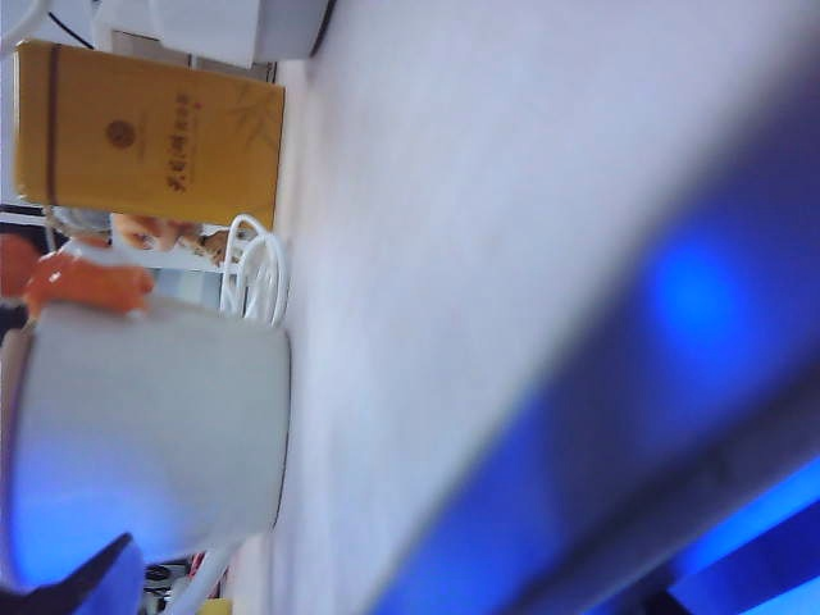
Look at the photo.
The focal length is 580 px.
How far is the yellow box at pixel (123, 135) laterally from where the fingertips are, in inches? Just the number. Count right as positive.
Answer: -6.0
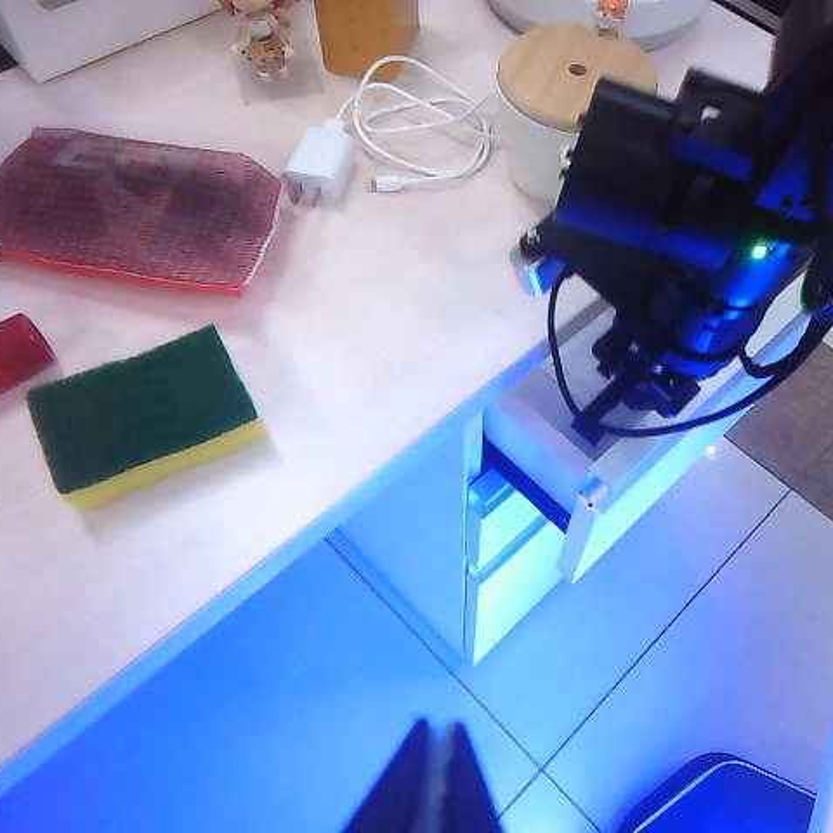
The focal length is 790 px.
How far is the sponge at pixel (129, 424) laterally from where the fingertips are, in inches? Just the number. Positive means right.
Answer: -7.7
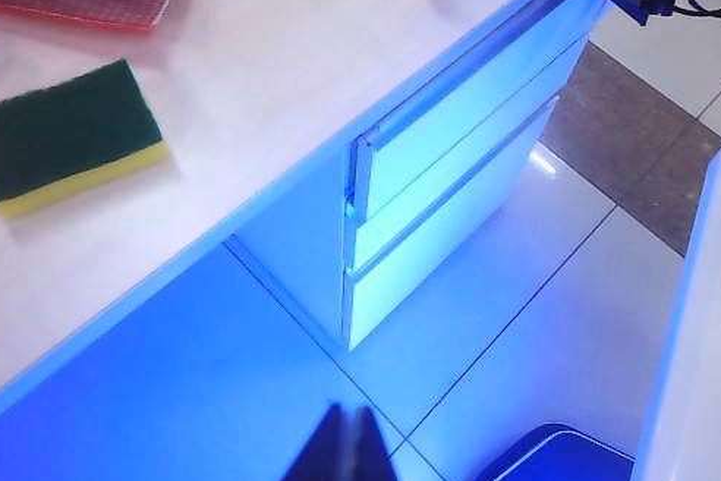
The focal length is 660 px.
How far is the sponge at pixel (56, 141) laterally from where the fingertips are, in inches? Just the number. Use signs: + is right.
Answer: -8.3
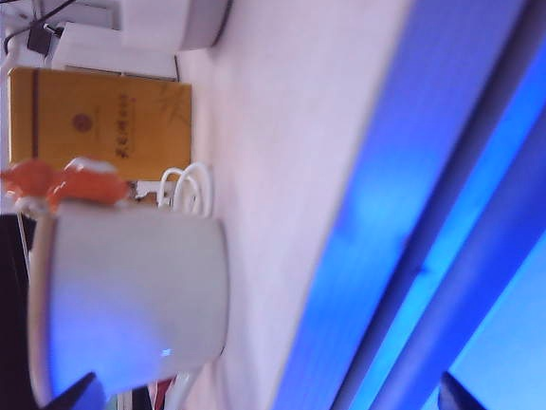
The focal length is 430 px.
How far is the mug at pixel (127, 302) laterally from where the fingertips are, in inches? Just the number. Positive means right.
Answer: -2.8
